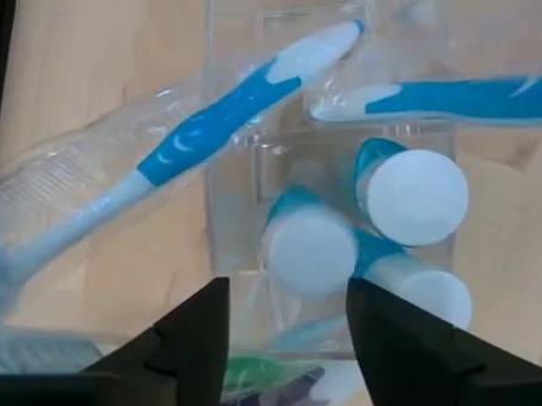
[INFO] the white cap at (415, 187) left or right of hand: right
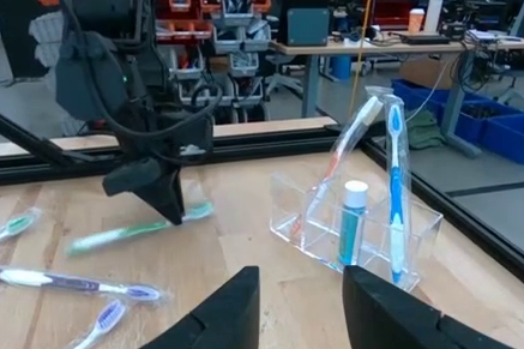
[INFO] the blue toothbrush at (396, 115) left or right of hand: right
